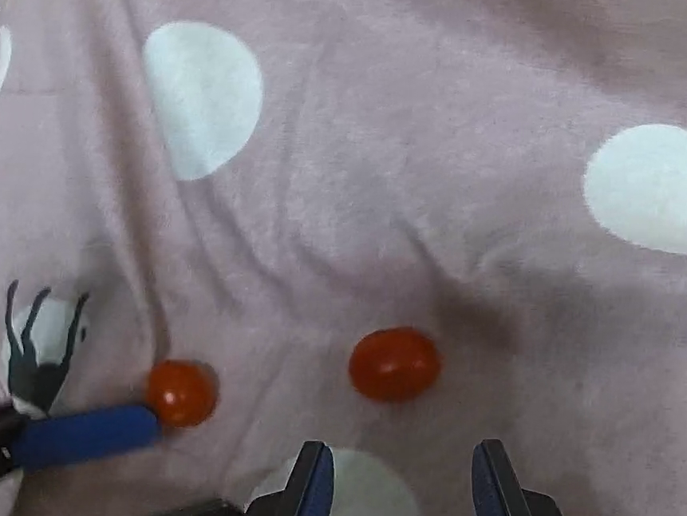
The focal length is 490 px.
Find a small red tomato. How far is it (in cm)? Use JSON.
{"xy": [393, 365], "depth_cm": 16.0}
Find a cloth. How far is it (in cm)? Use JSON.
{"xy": [655, 94], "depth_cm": 15.8}
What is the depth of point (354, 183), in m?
0.17
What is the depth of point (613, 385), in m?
0.15
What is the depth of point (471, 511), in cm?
14.3
